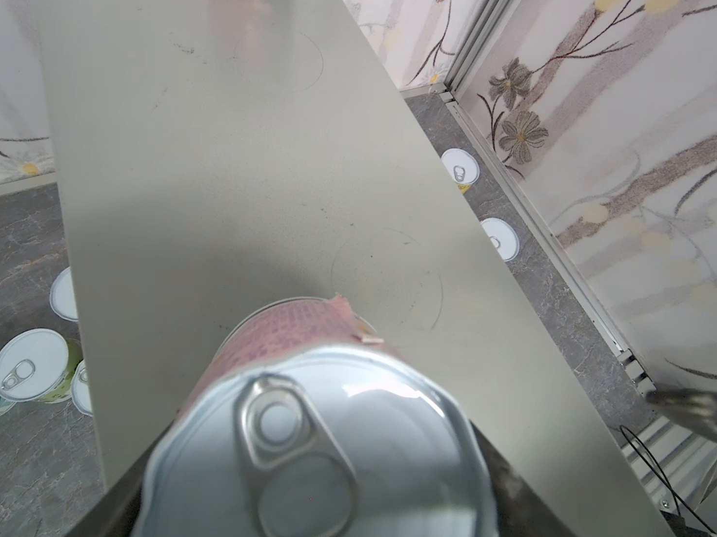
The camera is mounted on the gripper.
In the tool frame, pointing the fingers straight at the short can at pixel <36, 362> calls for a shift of 327 mm left and 193 mm down.
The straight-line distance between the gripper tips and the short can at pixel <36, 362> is 441 mm.
